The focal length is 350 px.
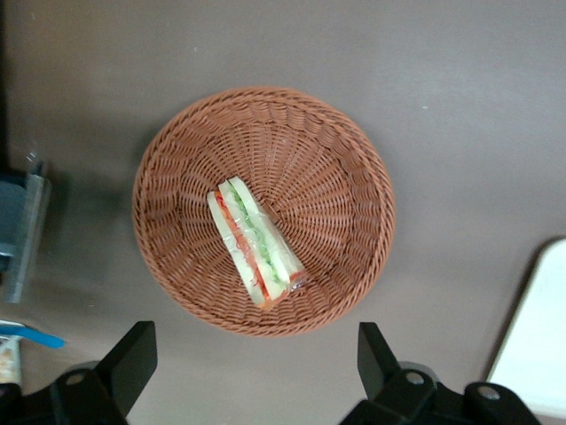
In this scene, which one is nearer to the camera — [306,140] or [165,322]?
[306,140]

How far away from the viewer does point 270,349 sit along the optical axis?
0.499 metres

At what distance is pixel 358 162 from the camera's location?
14.43 inches

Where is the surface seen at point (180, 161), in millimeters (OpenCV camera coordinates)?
(-118, -59, 399)

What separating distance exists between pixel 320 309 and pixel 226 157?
214 mm

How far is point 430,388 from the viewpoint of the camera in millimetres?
99

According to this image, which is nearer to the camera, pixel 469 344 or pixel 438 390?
pixel 438 390

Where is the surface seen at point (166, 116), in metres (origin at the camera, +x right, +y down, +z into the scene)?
(-0.138, -0.114, 0.409)

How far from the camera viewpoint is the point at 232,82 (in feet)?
1.289

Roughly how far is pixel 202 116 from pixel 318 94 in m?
0.133

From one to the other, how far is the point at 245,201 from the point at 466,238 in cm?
28.2

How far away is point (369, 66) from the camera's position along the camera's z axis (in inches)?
14.96

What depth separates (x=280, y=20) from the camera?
372 millimetres

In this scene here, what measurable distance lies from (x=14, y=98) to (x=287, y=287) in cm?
39.3

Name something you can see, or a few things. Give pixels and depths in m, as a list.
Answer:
- tray (540, 336): 0.461 m
- basket (335, 169): 0.405 m
- sandwich (255, 244): 0.351 m

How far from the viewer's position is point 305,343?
49.3cm

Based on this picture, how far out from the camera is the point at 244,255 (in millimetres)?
348

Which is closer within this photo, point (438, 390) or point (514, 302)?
point (438, 390)
